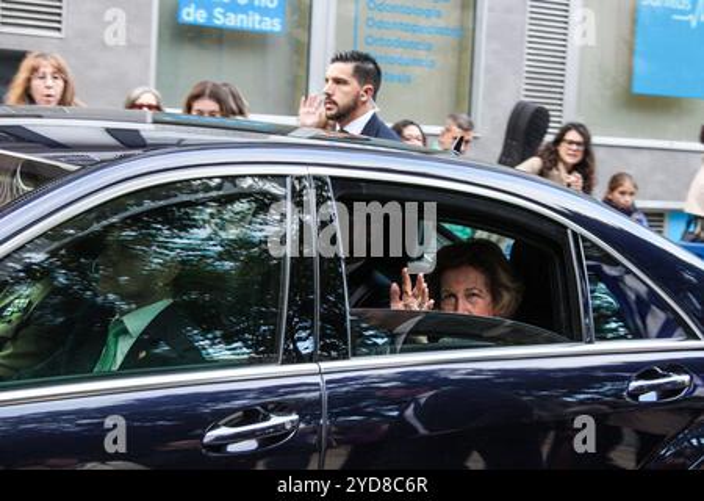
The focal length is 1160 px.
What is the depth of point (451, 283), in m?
3.39
